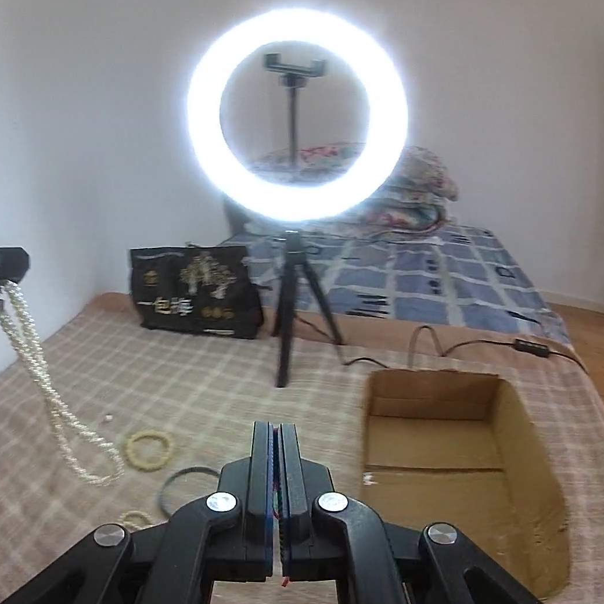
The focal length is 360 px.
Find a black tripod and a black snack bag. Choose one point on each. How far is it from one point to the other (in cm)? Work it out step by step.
Black tripod: at (294, 78), depth ≈ 32.1 cm
Black snack bag: at (197, 291), depth ≈ 58.1 cm
Difference in the image plane ≈ 25.6 cm
Depth difference = 58.1 - 32.1 = 26.0 cm
Distance = √(difference in the image plane² + depth difference²) = √(25.6² + 26.0²) = 36.5 cm
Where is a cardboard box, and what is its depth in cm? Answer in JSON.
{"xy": [452, 445], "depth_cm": 33.8}
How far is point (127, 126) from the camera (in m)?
0.723
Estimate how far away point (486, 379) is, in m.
0.347
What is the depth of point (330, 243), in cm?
110.6
